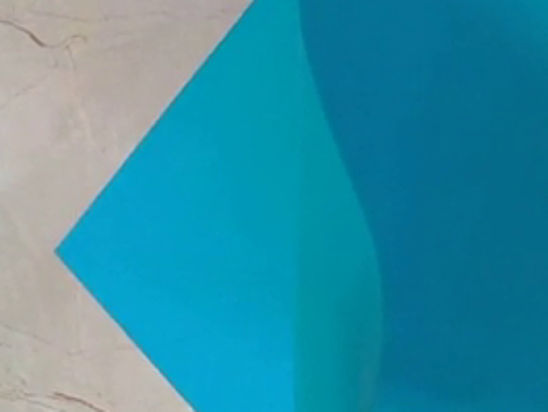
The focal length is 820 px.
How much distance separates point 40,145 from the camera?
0.154m

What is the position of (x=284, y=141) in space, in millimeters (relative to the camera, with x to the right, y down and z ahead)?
(2, -11, 134)

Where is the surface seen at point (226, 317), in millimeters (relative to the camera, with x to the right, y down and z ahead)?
(-8, 19, 143)

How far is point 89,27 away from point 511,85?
7.5 centimetres

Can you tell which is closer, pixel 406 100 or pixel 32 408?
pixel 406 100

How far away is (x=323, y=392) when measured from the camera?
0.448ft

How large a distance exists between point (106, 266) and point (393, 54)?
2.59 inches

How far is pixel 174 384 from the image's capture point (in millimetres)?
149

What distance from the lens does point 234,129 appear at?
0.451 ft

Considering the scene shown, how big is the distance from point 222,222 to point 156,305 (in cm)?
2.1

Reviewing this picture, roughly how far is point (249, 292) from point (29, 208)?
47 mm

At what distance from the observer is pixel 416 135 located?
0.122 metres

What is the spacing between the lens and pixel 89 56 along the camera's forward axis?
14.7cm

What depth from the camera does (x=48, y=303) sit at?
158mm

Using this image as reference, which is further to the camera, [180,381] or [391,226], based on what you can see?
[180,381]

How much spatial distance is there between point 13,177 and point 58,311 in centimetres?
2.7

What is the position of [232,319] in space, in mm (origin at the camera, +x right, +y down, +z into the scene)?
(-7, 20, 142)

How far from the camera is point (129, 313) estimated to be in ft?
0.495

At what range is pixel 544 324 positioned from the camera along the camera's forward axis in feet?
0.382

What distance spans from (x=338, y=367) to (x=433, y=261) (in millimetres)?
26

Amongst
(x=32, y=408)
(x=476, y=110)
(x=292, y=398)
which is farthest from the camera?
(x=32, y=408)

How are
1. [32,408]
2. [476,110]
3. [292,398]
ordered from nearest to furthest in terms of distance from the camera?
[476,110], [292,398], [32,408]
